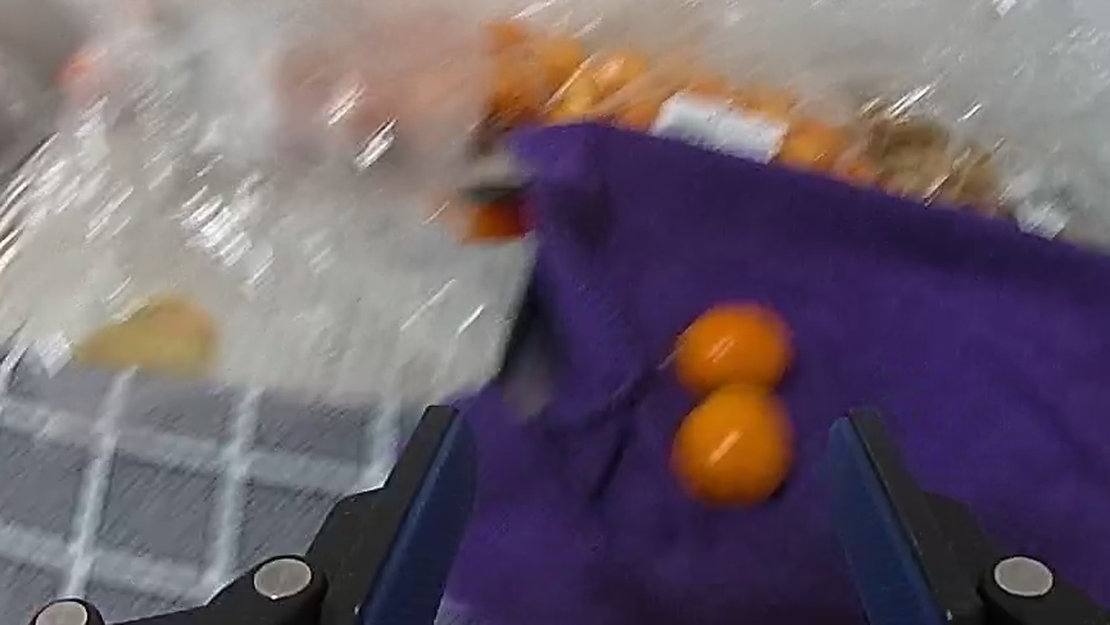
estimated width of the smooth orange at (732, 452)	3.4cm
the purple towel/the smooth orange at (732, 452) farther from lens	the purple towel
